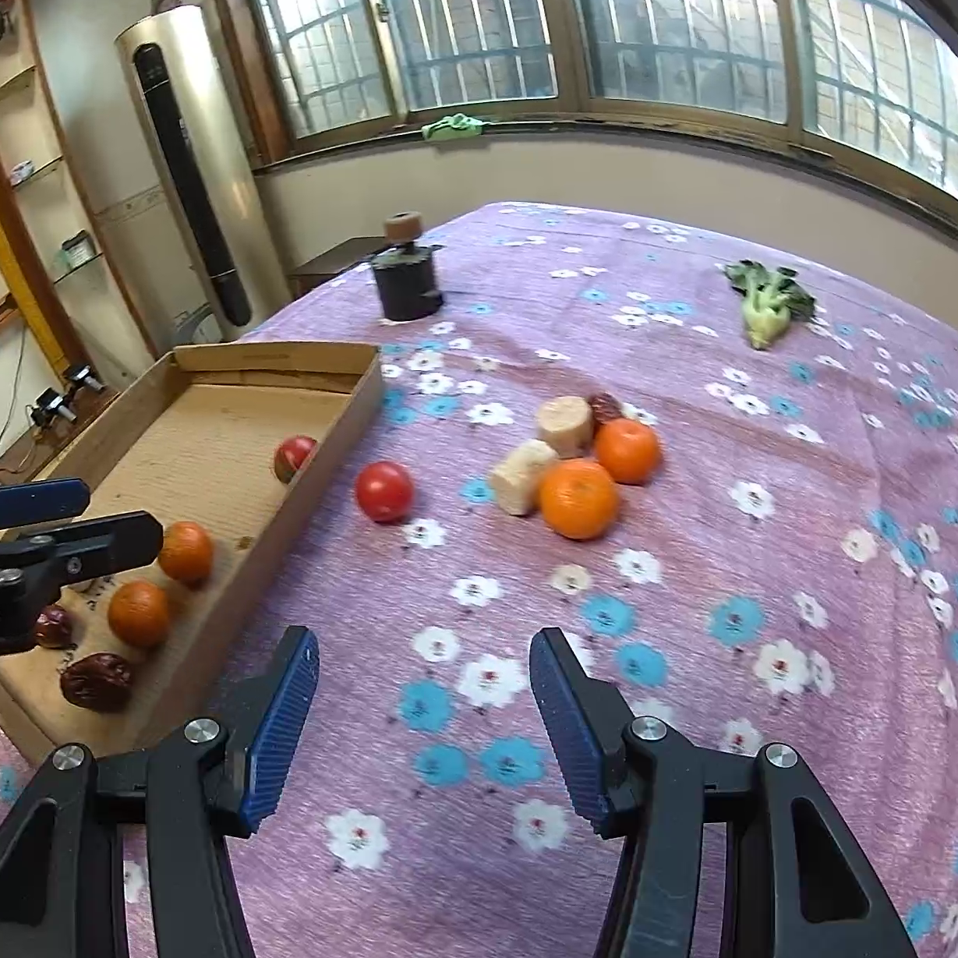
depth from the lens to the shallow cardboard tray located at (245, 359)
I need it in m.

about 0.340 m

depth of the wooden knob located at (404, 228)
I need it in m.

about 0.354 m

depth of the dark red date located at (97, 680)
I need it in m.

about 0.177 m

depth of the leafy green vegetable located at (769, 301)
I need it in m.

about 0.295 m

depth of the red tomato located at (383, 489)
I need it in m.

about 0.232 m

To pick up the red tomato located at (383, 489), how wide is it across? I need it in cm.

about 3.0 cm

